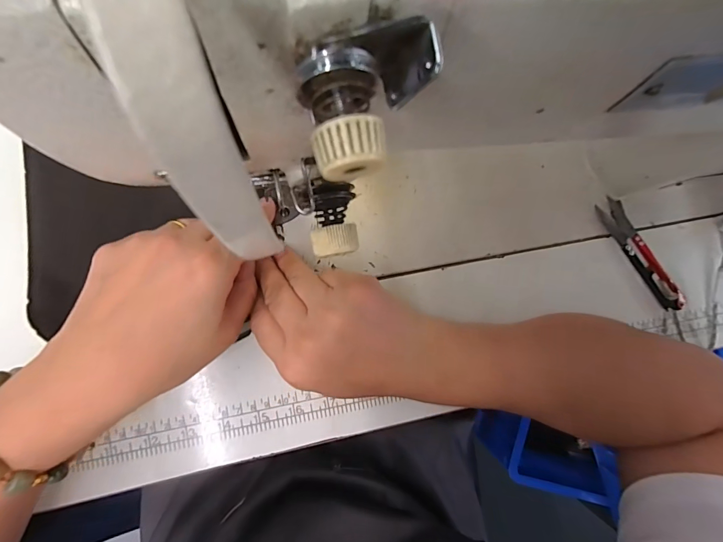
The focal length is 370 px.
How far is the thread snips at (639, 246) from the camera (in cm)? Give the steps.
Endpoints: (606, 197), (681, 310)
Real size ≈ 11.0 cm
Size in pixels = √((681 − 606)² + (310 − 197)²) = 136 px
Depth = focal length × real size ÷ size in pixels = 370 × 11.0 ÷ 136 = 29.9 cm
